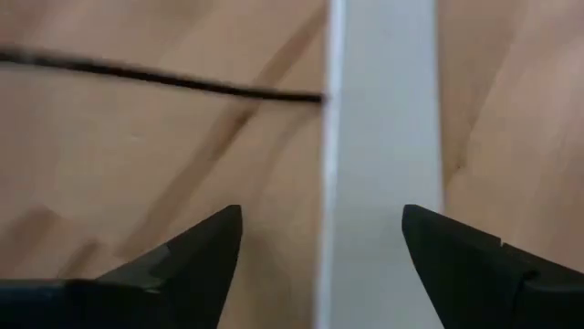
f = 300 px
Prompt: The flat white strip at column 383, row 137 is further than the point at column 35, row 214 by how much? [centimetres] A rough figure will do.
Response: 3 cm

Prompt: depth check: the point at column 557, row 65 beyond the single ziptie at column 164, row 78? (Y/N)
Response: Y

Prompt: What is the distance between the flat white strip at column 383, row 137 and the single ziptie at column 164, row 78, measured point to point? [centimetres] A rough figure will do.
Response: 10 cm

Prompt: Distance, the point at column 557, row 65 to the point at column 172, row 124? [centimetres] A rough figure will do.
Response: 21 cm

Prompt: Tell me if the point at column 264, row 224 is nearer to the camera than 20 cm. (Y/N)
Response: Y

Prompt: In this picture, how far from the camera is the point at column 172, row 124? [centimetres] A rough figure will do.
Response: 11 cm

